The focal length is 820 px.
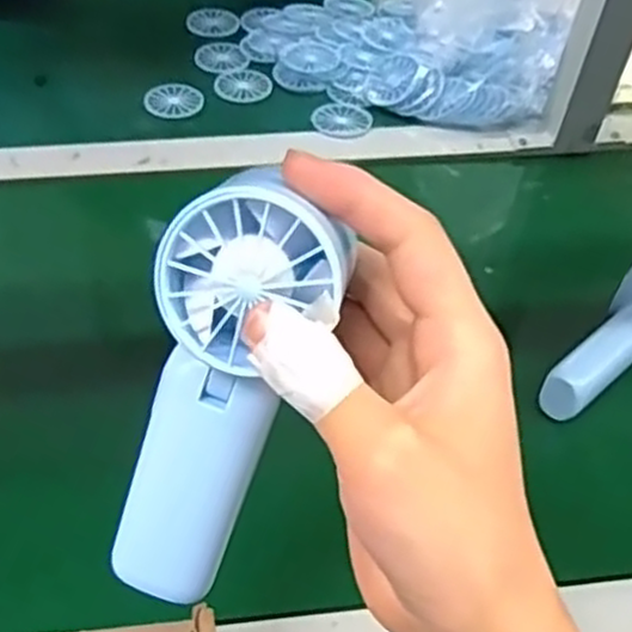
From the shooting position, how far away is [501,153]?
751 mm

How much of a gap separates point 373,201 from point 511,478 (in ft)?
0.28

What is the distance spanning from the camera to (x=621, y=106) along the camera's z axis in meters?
0.80

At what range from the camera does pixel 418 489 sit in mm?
207

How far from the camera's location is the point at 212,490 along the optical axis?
27.3 cm

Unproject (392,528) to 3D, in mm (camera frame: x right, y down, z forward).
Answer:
(20, 57, 210)

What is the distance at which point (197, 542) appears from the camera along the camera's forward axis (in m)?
0.28

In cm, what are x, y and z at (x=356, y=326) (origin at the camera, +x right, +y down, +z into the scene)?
(1.3, 0.6, 28.4)

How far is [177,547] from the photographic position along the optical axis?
0.28m

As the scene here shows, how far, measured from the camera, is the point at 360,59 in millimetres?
809

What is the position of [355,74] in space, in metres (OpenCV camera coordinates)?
(0.031, -0.206, 0.794)

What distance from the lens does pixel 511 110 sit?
757 mm

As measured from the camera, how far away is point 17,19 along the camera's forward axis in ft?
3.01

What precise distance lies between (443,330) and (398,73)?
58.3 centimetres
